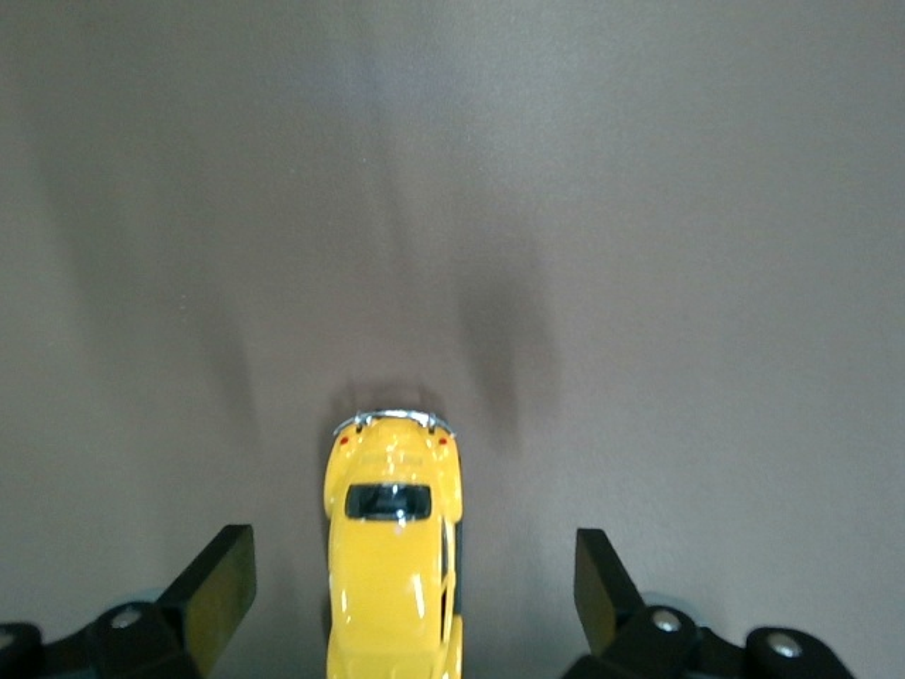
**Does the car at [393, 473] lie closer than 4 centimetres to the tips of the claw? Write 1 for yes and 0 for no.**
1

